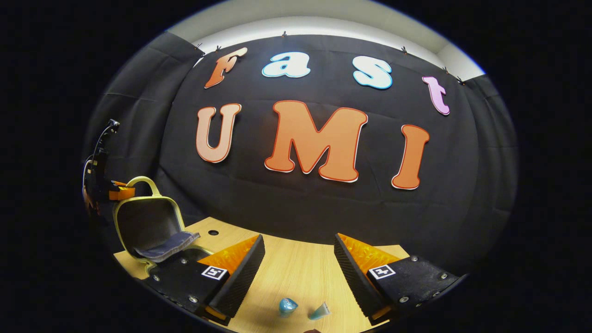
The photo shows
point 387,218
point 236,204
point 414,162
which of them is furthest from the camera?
point 236,204

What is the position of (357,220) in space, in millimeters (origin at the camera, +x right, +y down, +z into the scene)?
(248, 236, 562)

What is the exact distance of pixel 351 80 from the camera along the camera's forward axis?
1.536 feet

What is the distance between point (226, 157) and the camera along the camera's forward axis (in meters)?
0.583

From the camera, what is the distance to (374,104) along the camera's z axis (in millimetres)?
465

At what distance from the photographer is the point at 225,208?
2.121 ft

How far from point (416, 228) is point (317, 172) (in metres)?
0.615

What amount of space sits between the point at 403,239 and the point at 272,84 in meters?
1.049

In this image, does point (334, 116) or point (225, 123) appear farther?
point (225, 123)

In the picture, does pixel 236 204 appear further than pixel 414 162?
Yes

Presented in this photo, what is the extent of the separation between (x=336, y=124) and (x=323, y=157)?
0.143 meters

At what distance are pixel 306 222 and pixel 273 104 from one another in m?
0.570

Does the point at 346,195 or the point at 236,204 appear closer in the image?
the point at 346,195

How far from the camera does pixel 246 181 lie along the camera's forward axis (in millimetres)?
591

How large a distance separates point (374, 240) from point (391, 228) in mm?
105

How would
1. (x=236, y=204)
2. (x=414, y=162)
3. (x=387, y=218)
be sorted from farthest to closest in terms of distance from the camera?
(x=236, y=204)
(x=387, y=218)
(x=414, y=162)

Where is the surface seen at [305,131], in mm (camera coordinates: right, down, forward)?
(26, -162, 516)

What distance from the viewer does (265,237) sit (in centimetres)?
63.9

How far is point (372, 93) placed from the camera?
18.08 inches

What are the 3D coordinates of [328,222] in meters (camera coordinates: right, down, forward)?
(0.126, 0.248, 0.586)

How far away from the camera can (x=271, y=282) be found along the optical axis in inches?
13.87

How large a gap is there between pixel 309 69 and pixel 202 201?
35.09 inches

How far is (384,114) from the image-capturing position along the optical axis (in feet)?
1.521
